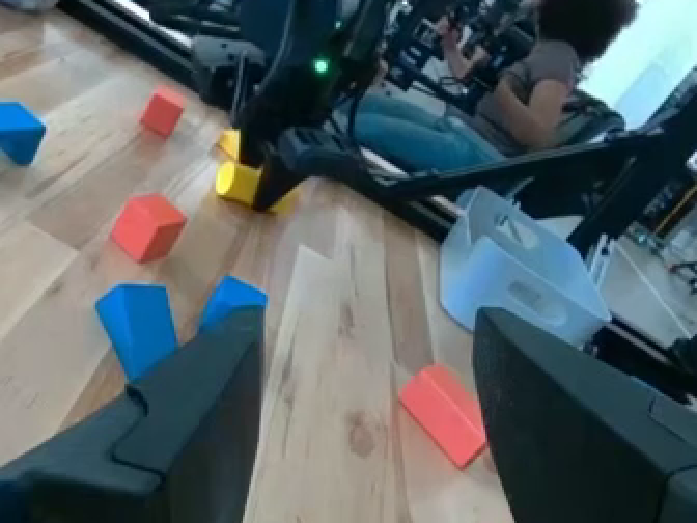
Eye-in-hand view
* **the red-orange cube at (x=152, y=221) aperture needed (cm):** 3.6
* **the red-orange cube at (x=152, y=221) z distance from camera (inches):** 16.3
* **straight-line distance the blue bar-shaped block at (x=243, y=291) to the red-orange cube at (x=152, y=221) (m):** 0.072
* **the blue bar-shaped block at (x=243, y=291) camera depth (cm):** 40.4
